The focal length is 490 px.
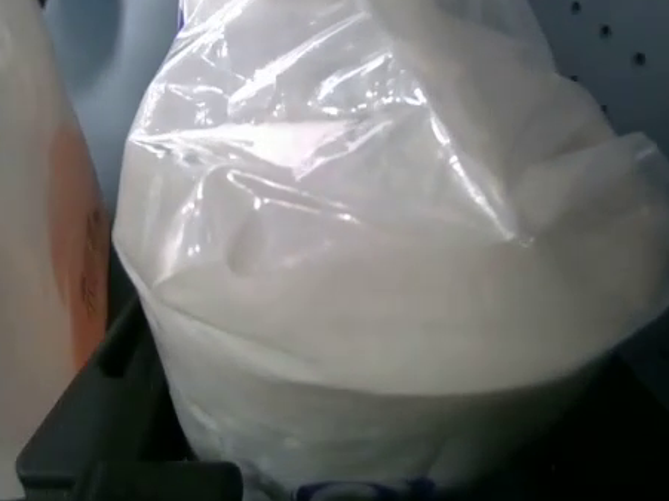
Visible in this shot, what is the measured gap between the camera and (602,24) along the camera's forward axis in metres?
0.216

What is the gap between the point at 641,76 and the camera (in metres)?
0.198

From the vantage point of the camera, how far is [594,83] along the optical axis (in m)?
0.220

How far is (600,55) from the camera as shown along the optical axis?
0.713 ft

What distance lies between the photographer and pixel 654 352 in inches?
7.52

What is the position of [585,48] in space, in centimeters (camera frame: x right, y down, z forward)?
(11.2, -9.1, 22.4)

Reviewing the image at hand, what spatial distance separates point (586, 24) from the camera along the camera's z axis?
224 millimetres

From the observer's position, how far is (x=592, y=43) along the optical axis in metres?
0.221

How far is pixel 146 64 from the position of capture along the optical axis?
35.1 centimetres

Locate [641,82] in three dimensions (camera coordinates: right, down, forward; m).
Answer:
(0.121, -0.066, 0.198)

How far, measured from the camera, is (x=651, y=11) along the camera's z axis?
194mm
